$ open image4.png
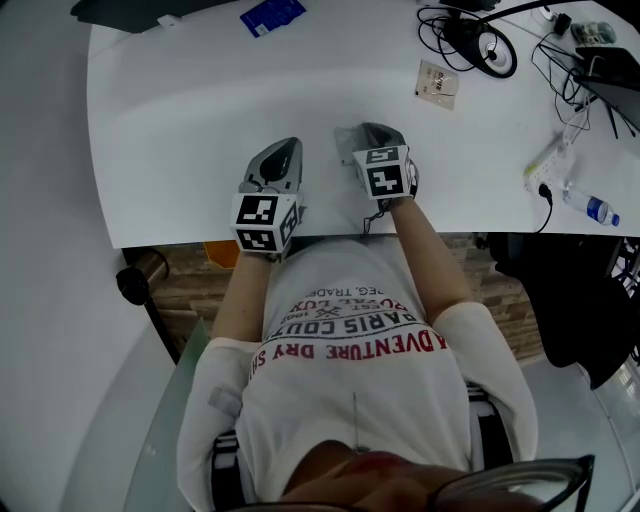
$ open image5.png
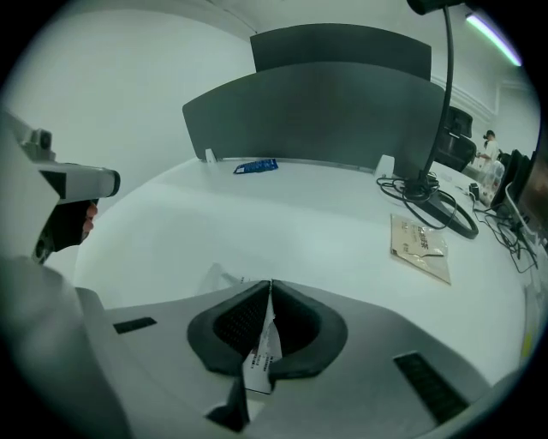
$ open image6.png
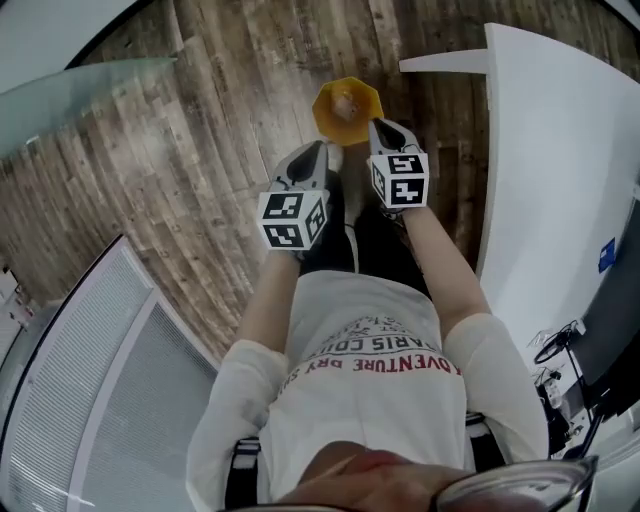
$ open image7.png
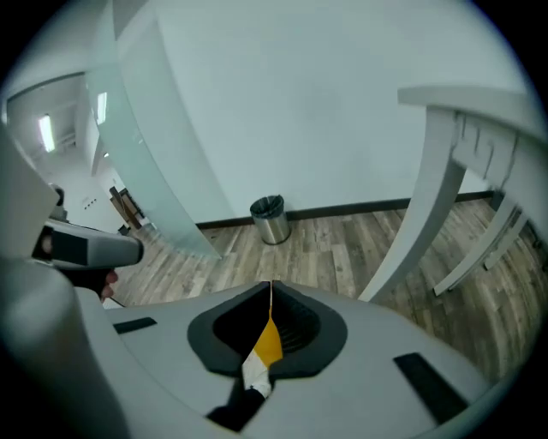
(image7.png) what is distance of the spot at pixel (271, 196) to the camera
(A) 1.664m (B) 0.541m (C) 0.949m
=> C
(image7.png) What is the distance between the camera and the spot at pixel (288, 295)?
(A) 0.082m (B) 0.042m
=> A
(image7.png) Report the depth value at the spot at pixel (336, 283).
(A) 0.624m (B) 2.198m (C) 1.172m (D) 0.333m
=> A
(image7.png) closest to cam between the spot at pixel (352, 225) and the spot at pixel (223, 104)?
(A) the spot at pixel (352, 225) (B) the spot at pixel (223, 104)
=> B
